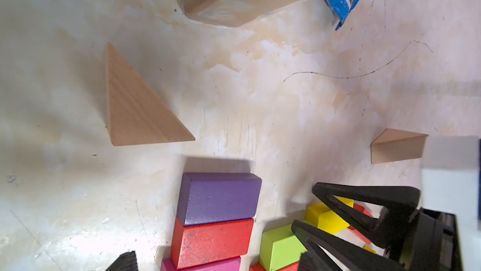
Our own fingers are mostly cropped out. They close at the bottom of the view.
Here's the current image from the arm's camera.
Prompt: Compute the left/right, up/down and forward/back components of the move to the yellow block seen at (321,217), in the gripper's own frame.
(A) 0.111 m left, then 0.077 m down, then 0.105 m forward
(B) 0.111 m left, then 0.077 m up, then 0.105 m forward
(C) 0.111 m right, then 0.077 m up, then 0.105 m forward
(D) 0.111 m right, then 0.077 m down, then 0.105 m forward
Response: D

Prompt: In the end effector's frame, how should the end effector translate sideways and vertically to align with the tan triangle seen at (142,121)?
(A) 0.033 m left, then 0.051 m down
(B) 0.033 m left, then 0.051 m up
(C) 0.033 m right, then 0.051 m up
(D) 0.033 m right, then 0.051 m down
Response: B

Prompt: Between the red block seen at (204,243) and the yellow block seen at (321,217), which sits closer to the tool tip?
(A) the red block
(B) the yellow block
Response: A

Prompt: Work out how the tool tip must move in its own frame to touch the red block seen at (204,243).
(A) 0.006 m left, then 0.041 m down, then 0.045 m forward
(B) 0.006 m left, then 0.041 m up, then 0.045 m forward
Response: A

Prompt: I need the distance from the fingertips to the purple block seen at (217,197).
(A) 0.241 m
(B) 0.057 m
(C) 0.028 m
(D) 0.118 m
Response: B

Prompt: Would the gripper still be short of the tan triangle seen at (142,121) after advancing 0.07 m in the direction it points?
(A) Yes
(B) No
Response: B

